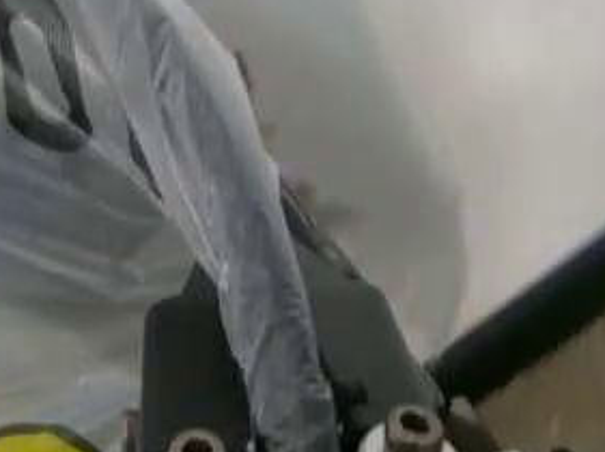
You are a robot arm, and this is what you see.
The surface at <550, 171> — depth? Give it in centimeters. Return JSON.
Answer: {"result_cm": 45}
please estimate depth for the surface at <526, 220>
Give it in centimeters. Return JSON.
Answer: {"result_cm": 46}
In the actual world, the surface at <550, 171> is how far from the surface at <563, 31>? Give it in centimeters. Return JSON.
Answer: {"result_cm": 7}
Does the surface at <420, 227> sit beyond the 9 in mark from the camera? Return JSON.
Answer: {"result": true}
